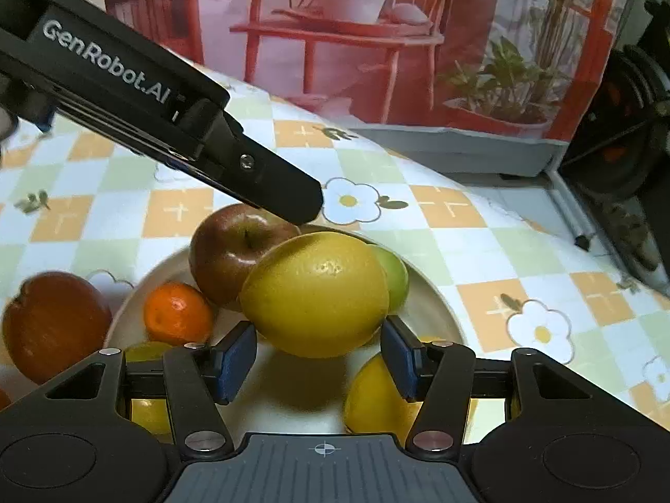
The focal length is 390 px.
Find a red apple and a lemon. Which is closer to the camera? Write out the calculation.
Red apple: at (229, 242), depth: about 19.5 cm
Lemon: at (316, 294), depth: about 12.8 cm
Comparison: 12.8 < 19.5
Answer: lemon
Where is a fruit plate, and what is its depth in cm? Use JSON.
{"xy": [287, 395], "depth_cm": 19.5}
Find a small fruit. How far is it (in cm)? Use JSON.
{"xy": [177, 315], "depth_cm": 18.7}
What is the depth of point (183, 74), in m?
0.07
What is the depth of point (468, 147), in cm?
99.3
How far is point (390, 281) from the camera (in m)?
0.20
